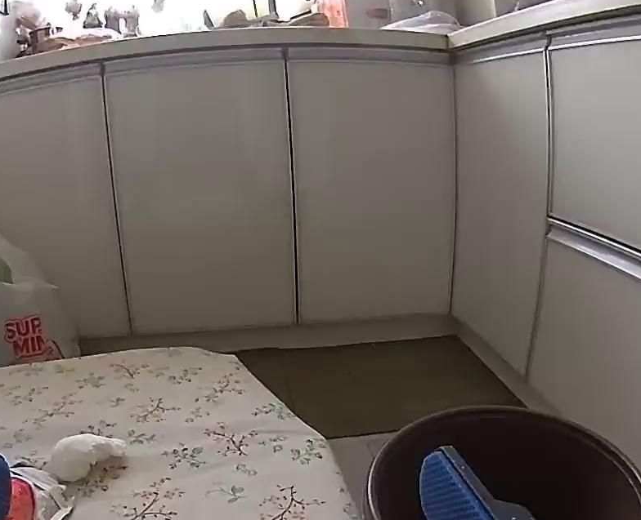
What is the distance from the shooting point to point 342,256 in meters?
1.195

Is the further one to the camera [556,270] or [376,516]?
[556,270]

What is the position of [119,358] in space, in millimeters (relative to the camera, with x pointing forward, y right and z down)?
(645, -274, 135)

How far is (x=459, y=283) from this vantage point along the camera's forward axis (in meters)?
1.228

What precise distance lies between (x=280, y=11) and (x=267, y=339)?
0.982 meters

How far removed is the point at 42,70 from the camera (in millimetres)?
946

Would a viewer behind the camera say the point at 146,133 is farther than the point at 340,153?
No

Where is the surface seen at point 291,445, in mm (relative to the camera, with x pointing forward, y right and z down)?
(469, -25, 180)

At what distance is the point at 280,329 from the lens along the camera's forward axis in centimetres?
122.0

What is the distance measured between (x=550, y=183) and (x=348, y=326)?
62.5 centimetres

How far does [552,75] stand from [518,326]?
47.9 centimetres

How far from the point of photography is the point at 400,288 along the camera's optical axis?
124.5 cm

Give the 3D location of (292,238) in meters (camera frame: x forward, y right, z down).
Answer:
(1.161, -0.064, -0.049)

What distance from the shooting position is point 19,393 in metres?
0.539

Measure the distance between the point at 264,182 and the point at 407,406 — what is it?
1.876 ft

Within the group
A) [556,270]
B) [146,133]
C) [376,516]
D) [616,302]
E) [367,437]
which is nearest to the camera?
[376,516]

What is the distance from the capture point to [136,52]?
38.38 inches

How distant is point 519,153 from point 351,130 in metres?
0.386

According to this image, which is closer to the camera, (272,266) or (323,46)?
(323,46)

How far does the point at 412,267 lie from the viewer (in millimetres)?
1234

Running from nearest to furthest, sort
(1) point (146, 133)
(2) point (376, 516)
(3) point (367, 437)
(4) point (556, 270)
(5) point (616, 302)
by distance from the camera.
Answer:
(2) point (376, 516)
(5) point (616, 302)
(4) point (556, 270)
(3) point (367, 437)
(1) point (146, 133)

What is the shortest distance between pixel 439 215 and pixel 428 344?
1.087ft

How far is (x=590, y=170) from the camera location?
0.709 m
